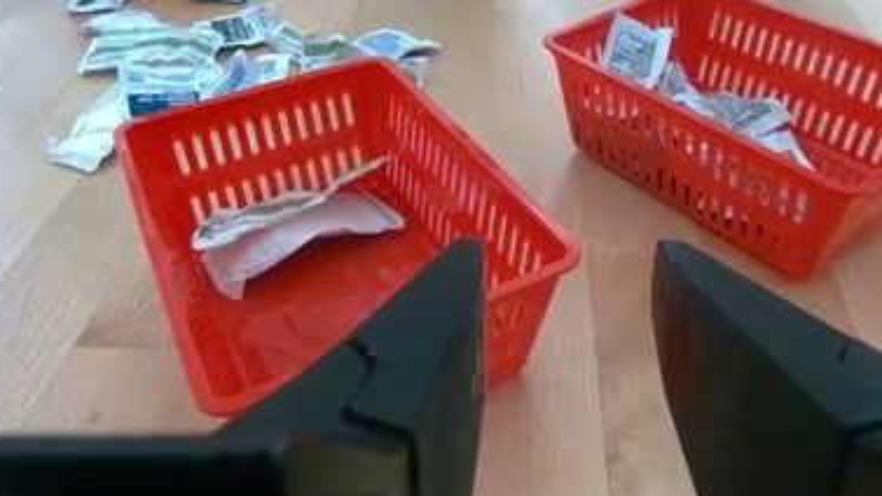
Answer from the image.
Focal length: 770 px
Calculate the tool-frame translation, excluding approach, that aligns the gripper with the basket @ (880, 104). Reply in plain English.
It's 16.0cm to the right and 3.9cm down in the gripper's frame.
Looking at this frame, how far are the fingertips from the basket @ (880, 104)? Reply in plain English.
I'd put it at 27.6cm.
